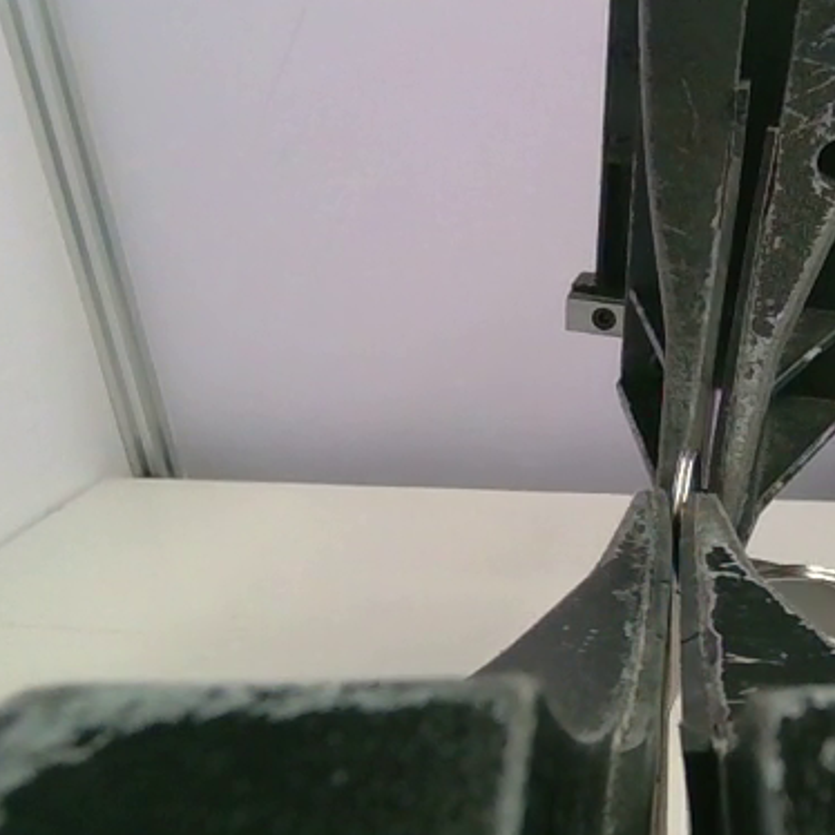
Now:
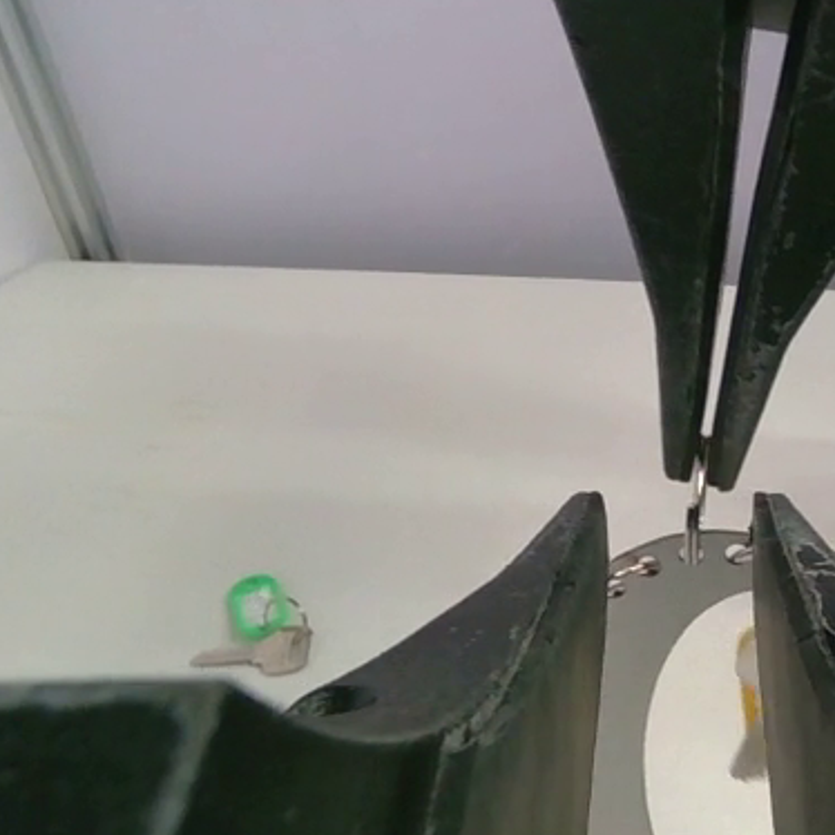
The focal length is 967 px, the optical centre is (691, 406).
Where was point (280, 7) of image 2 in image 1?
[338, 256]
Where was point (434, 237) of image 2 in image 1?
[467, 454]
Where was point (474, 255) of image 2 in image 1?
[504, 470]
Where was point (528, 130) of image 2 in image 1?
[555, 359]
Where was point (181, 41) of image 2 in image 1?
[250, 285]
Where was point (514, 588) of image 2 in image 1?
on the gripper
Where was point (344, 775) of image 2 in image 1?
on the gripper
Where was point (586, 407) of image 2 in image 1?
hidden
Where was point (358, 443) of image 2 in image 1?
[393, 658]
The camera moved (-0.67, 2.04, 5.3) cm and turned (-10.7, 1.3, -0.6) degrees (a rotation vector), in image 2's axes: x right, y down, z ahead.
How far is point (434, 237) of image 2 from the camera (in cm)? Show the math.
Same point in image 1: (467, 454)
Lens distortion: small
Without the rotation = (467, 454) rotated by (10.7, -1.3, 0.6) degrees = (442, 270)
Parallax in y = 270 − 237 = 33 px
Pixels from centre = 270 − 406 = -136 px
Depth = (focal length × move down − pixels from centre × move ahead) / parallax = (967 × 2.04 − (-136) × 5.3) / 33 = (1972.68 − (-720.8)) / 33 = 2693.48 / 33 = 81.6 cm
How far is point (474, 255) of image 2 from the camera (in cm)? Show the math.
Same point in image 1: (504, 470)
Lens distortion: small
Without the rotation = (504, 470) rotated by (10.7, -1.3, 0.6) degrees = (480, 287)
Parallax in y = 287 − 255 = 32 px
Pixels from centre = 287 − 406 = -119 px
Depth = (focal length × move down − pixels from centre × move ahead) / parallax = (967 × 2.04 − (-119) × 5.3) / 32 = (1972.68 − (-630.7)) / 32 = 2603.38 / 32 = 81.4 cm
